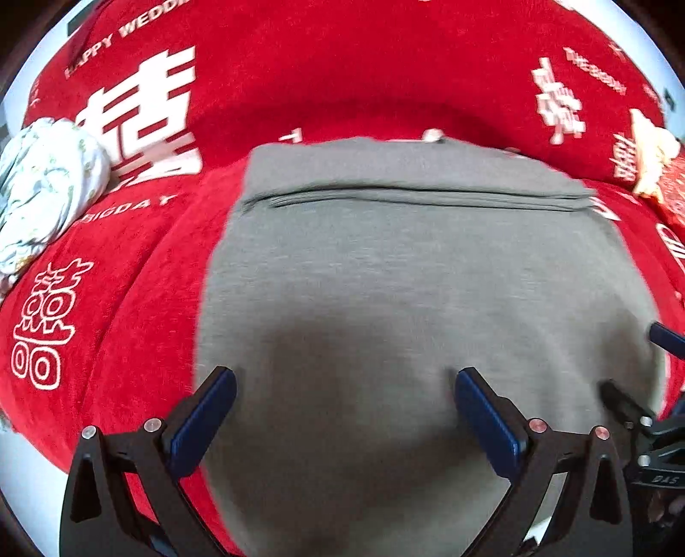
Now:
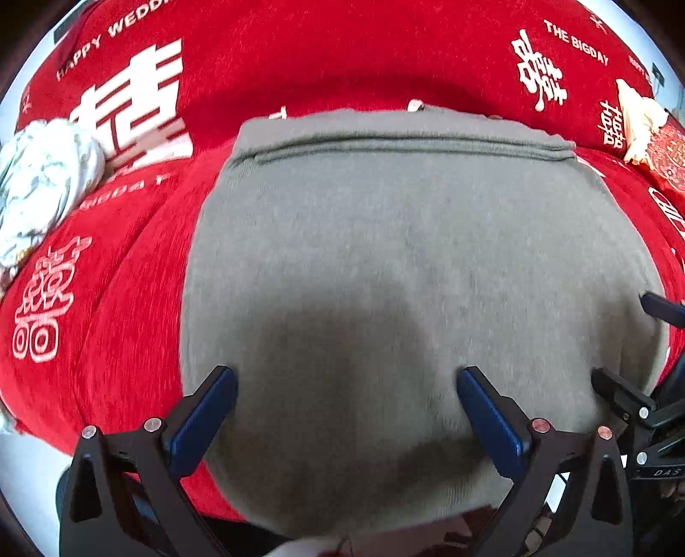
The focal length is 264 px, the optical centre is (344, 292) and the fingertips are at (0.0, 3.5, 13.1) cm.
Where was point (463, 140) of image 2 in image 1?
[486, 192]
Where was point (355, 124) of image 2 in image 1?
[375, 170]
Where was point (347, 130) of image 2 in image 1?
[368, 178]
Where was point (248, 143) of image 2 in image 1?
[262, 183]
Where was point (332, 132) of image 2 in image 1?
[352, 180]
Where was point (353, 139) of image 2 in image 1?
[374, 188]
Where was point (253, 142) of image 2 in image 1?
[267, 183]
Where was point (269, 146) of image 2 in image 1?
[285, 189]
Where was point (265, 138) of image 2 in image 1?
[280, 179]
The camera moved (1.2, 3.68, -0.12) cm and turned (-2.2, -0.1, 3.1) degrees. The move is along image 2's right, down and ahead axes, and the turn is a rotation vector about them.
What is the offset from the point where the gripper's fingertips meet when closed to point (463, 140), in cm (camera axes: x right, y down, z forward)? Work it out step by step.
Same point in image 1: (486, 192)
Lens distortion: too large to triangulate
Depth ≈ 19.8 cm
Right of the camera ≈ 11.0 cm
Down from the camera ≈ -14.1 cm
Offset = (right, down, depth) − fingertips = (11.0, -14.1, 19.8) − (0.0, 3.5, 13.1) = (11.0, -17.6, 6.7) cm
Would closing now pinch that exact spot? no
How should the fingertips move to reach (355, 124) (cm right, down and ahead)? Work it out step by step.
Same point in image 1: (375, 170)
Lens distortion: too large to triangulate
Depth ≈ 20.6 cm
Right of the camera ≈ 0.9 cm
Down from the camera ≈ -15.3 cm
Offset = (right, down, depth) − fingertips = (0.9, -15.3, 20.6) − (0.0, 3.5, 13.1) = (0.9, -18.8, 7.5) cm
Would closing now pinch that exact spot? no
